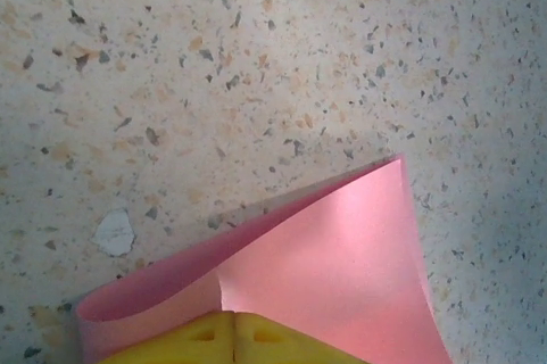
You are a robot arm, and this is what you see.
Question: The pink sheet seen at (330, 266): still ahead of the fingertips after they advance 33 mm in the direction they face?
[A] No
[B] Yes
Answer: A

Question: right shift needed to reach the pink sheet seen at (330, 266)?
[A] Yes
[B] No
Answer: A

